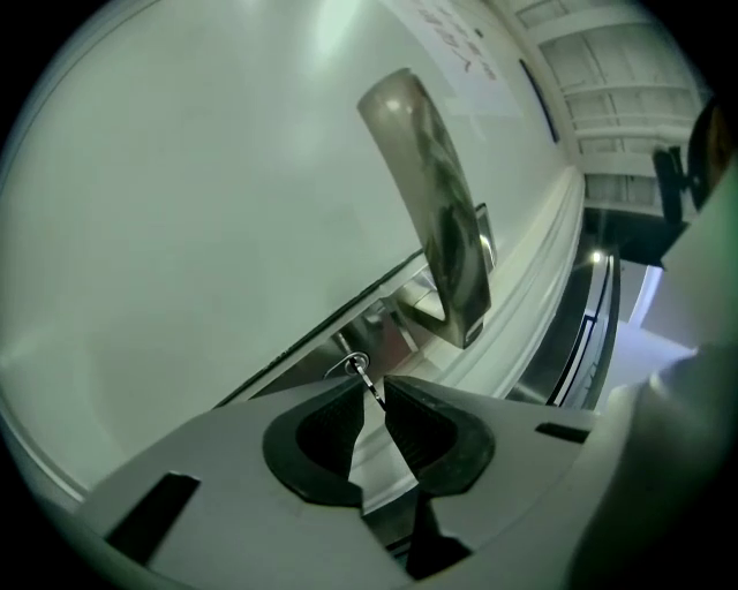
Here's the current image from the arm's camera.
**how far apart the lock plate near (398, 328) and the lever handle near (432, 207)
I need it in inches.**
3.5 in

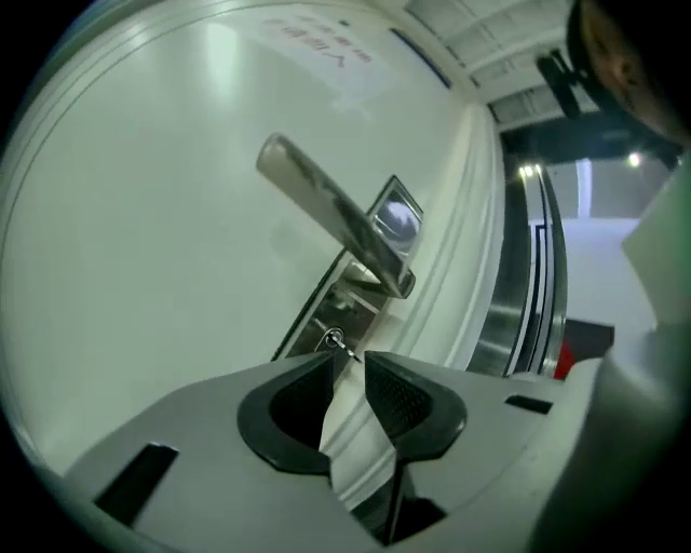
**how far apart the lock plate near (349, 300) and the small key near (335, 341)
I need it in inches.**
1.6 in

